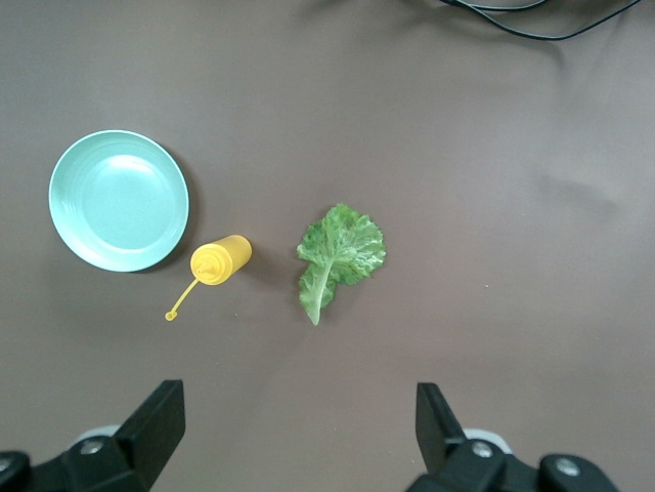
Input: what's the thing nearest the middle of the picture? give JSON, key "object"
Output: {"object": "lettuce leaf"}
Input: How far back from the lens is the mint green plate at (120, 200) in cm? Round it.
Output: 58 cm
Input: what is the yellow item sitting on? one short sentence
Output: It is lying on a plain grey-brown surface.
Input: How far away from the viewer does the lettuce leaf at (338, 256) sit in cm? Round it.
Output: 57 cm
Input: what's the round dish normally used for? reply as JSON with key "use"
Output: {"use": "serving or holding food"}
